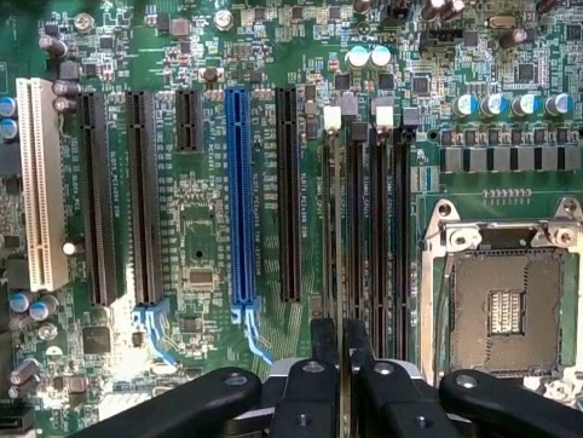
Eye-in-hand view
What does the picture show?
A black gripper reaches over a green computer motherboard with expansion slots, memory slots and an empty processor socket.
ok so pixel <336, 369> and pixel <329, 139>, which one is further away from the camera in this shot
Pixel <329, 139> is more distant.
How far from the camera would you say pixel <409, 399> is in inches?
Estimated at 3.8 inches.
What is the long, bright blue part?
An expansion card slot
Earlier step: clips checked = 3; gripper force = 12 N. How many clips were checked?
3 clips
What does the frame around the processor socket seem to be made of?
Silver-coloured metal
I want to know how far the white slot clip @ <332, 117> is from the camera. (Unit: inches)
7.4 inches or so.
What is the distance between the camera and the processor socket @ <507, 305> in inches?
Its depth is about 8.4 inches.
